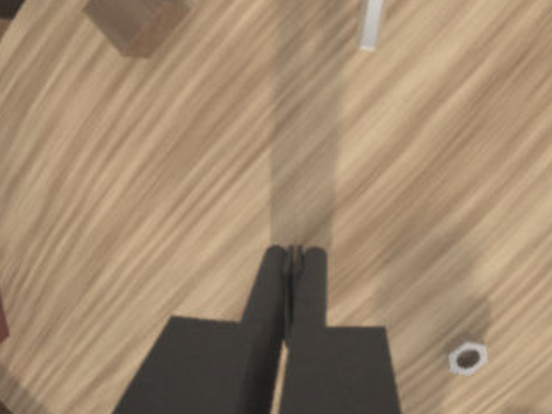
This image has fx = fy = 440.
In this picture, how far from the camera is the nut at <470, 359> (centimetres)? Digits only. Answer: 13.6
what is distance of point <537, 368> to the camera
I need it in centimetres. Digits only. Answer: 13.8
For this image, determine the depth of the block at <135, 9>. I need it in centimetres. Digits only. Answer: 10.1
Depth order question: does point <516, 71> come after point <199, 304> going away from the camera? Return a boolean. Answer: false
